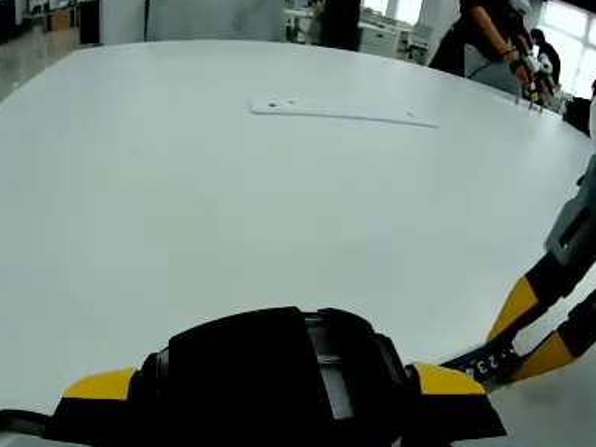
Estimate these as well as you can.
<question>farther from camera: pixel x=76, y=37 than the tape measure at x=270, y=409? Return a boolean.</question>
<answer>True</answer>
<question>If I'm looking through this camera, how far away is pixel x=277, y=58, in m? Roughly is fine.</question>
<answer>Approx. 0.70 meters</answer>
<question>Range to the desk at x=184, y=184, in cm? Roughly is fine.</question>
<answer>Approx. 26 centimeters</answer>
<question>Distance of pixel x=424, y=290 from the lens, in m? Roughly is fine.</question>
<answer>Approx. 0.21 meters</answer>
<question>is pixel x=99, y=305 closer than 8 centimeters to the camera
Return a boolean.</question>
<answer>False</answer>
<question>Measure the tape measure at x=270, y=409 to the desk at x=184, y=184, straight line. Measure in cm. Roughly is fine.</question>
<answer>Approx. 22 centimeters</answer>
